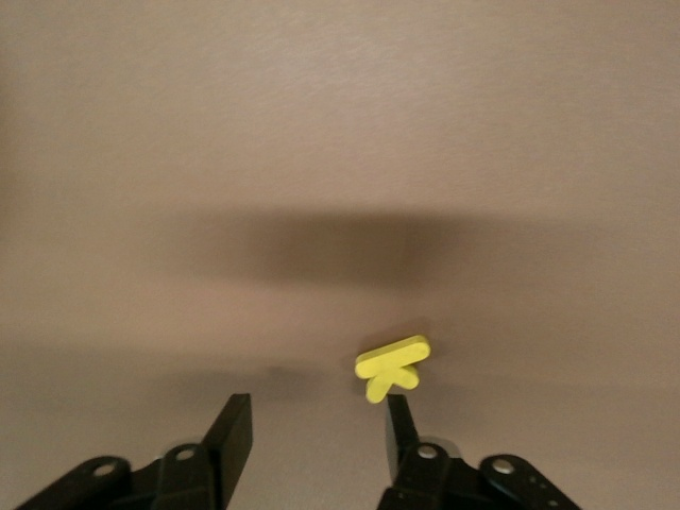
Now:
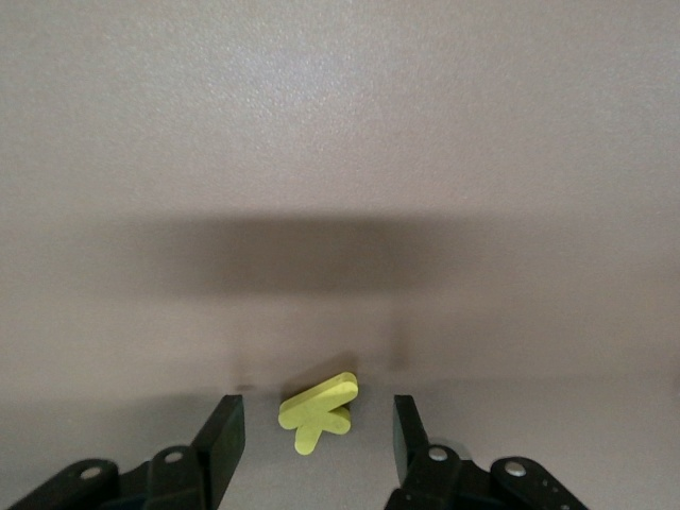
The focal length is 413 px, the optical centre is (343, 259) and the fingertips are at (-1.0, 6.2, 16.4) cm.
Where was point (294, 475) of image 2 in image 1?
[363, 419]
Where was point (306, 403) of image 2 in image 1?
[381, 357]
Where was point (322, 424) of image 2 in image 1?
[393, 378]
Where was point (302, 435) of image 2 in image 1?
[374, 385]
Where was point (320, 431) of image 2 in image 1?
[390, 384]
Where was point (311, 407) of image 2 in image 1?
[385, 361]
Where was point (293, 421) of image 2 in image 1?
[368, 371]
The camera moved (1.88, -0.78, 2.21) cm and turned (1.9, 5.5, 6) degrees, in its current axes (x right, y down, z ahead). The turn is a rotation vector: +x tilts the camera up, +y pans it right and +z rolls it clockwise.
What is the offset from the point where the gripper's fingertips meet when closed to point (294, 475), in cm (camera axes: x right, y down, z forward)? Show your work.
Same point in image 1: (363, 419)
Lens distortion: small
Without the rotation = (363, 419) rotated by (-1.9, -5.5, -6) degrees = (341, 434)
Parallax in x = 341 - 294 = 47 px
Pixels from centre = 341 - 343 = -2 px
Depth = (focal length × move right - pixels from centre × move ahead) / parallax = (413 × 1.88 - (-2) × 2.21) / 47 = (776.44 - (-4.42)) / 47 = 780.86 / 47 = 16.6 cm
Right of the camera = (x - centre x) × depth / focal length = (294 - 343) × 16.6 / 413 = -2.0 cm
Down from the camera = (y - centre y) × depth / focal length = (475 - 259) × 16.6 / 413 = 8.7 cm
Offset = (right, down, depth) - fingertips = (-2.0, 8.7, 16.6) - (-1.0, 6.2, 16.4) = (-1.0, 2.5, 0.2) cm
Between the fingers? no
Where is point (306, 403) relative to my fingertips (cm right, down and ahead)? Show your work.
Same point in image 1: (381, 357)
Lens distortion: small
Without the rotation = (381, 357) rotated by (-1.9, -5.5, -6) degrees = (352, 369)
Parallax in x = 352 - 306 = 46 px
Pixels from centre = 352 - 343 = 9 px
Depth = (focal length × move right - pixels from centre × move ahead) / parallax = (413 × 1.88 - 9 × 2.21) / 46 = (776.44 - 19.89) / 46 = 756.55 / 46 = 16.4 cm
Right of the camera = (x - centre x) × depth / focal length = (306 - 343) × 16.4 / 413 = -1.5 cm
Down from the camera = (y - centre y) × depth / focal length = (403 - 259) × 16.4 / 413 = 5.7 cm
Offset = (right, down, depth) - fingertips = (-1.5, 5.7, 16.4) - (-1.0, 6.2, 16.4) = (-0.5, -0.5, 0.0) cm
Between the fingers? yes
